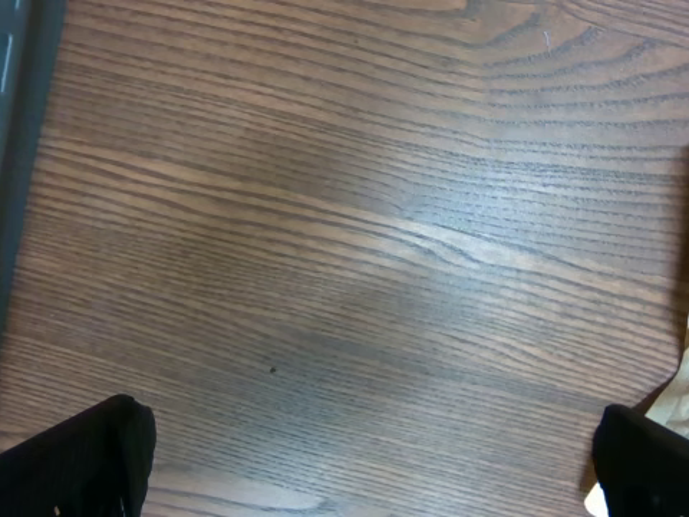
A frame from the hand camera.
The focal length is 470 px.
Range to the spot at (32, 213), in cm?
Depth: 26.2 centimetres.

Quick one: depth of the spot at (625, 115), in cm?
23.9 centimetres.

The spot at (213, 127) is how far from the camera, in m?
About 0.253 metres from the camera.

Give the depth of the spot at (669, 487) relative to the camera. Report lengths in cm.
It's 7.0 centimetres away.

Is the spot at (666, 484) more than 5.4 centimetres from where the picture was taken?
Yes

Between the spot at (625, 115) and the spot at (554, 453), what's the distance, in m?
Estimated: 0.188 metres.

